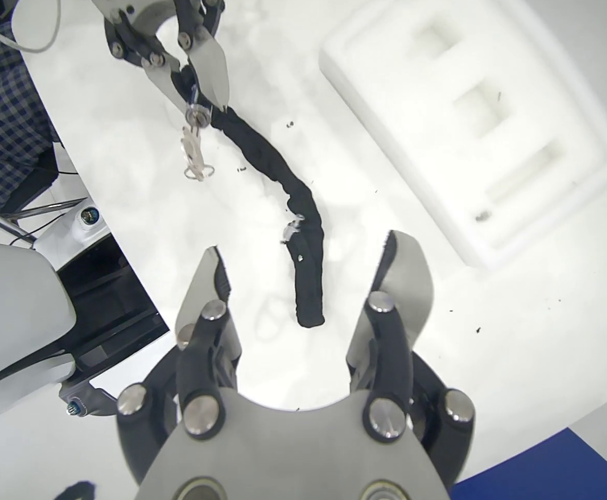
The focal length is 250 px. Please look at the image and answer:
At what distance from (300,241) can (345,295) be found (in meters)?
0.094

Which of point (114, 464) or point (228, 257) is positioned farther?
point (114, 464)

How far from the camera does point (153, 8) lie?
15.3cm

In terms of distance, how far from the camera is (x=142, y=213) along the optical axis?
33.4cm

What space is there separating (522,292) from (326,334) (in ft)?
0.831

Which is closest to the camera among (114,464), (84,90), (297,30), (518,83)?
(518,83)

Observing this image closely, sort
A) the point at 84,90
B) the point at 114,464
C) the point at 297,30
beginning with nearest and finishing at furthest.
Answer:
1. the point at 297,30
2. the point at 84,90
3. the point at 114,464

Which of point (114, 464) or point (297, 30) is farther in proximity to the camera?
point (114, 464)

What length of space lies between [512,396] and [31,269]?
0.678 metres

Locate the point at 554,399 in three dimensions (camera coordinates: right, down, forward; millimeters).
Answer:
(338, 202, 299)

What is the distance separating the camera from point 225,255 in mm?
328

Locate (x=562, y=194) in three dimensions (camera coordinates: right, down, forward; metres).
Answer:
(0.284, -0.061, 0.248)

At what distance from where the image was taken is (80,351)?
0.585 metres

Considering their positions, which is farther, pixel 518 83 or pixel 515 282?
pixel 515 282

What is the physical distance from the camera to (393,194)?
0.298m

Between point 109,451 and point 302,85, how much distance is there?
177.3cm

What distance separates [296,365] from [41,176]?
0.715 m

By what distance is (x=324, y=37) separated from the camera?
0.286m

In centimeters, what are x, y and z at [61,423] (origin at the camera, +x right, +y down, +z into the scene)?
(-127.6, 91.3, 117.1)

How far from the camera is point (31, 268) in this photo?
317mm

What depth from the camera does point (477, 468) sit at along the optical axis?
0.320 metres

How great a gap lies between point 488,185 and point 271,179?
0.248 metres

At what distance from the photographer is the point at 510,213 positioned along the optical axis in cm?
25.7
